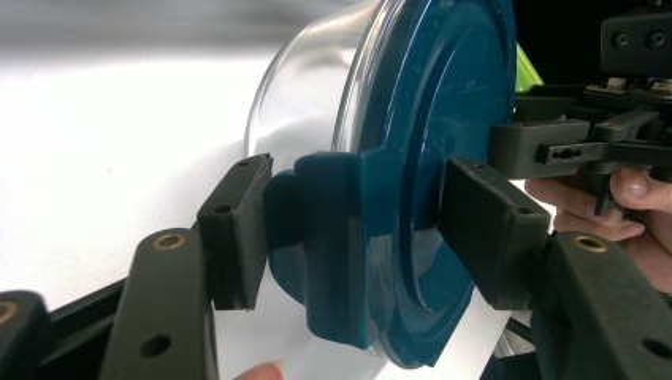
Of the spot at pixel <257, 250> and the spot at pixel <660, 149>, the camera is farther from the spot at pixel <660, 149>.
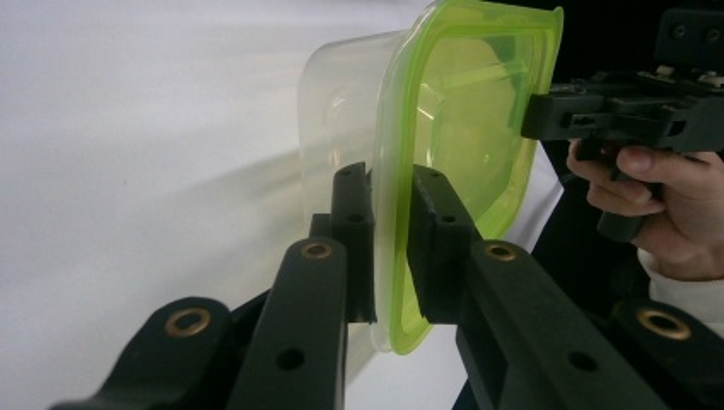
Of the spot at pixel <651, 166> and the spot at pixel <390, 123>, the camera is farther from the spot at pixel <651, 166>.
